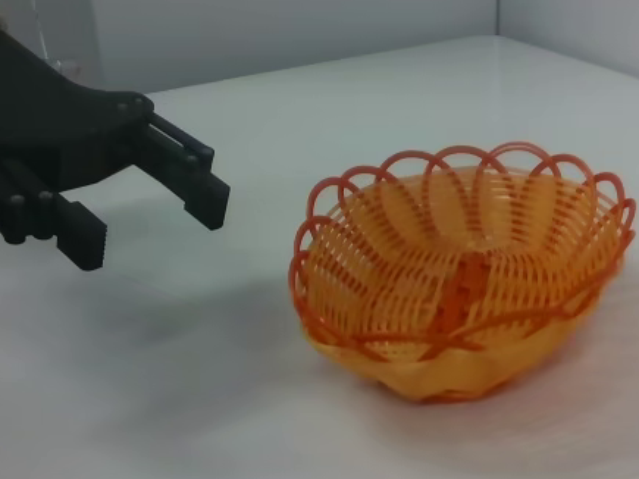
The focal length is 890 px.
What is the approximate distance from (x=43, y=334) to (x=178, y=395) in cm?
9.6

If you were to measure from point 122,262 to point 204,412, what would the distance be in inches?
6.44

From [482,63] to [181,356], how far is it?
0.526 m

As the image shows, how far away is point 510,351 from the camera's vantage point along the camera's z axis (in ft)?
1.054

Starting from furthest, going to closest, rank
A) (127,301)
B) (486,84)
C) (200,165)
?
(486,84) → (127,301) → (200,165)

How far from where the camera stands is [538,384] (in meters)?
0.359

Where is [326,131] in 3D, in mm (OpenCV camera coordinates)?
(6, -83, 684)

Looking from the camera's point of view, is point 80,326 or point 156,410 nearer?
point 156,410

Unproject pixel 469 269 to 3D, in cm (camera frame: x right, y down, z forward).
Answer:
(7.0, 1.4, 41.4)

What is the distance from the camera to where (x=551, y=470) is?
0.312m

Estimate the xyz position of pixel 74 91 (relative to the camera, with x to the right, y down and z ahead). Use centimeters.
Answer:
(-10.4, -6.3, 37.8)

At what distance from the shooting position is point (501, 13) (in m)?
0.928

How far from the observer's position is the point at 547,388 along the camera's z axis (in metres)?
0.355

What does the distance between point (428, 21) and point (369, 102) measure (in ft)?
0.718

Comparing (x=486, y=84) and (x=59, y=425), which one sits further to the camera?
(x=486, y=84)

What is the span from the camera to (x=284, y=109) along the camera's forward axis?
0.750 metres

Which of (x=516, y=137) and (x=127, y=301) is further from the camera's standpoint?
(x=516, y=137)

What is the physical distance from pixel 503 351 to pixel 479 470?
43 millimetres

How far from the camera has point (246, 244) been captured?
19.91 inches

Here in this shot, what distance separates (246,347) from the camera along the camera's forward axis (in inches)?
15.88

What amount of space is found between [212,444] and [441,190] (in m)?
0.182

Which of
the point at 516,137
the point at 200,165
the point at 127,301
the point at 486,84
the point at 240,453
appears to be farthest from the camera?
the point at 486,84

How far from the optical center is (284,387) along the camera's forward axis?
0.372m
